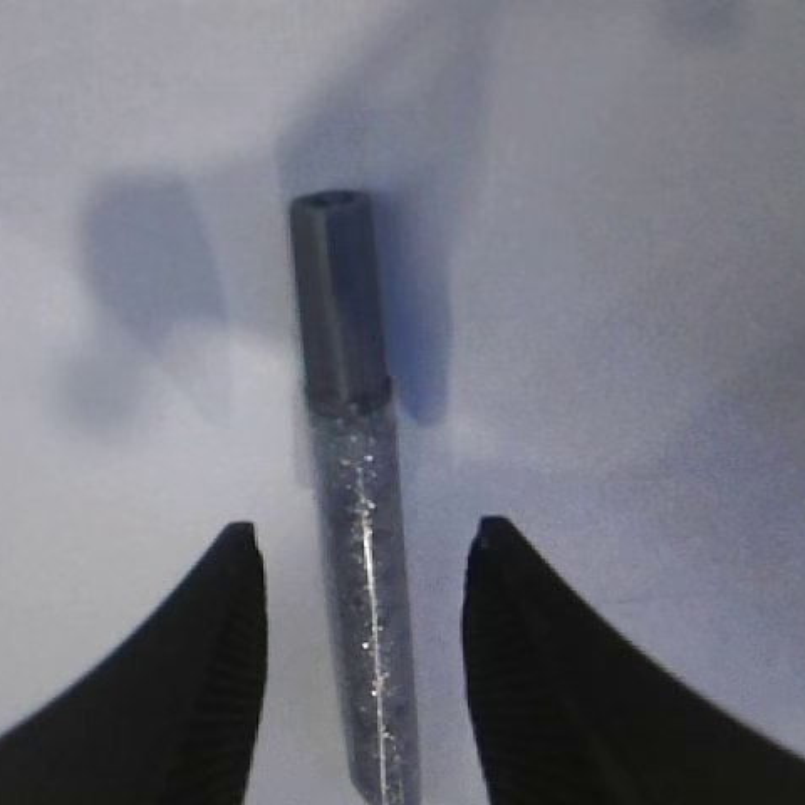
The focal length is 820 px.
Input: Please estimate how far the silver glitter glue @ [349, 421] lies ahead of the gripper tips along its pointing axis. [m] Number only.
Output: 0.013
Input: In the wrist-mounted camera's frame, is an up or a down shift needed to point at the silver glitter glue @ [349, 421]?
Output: up
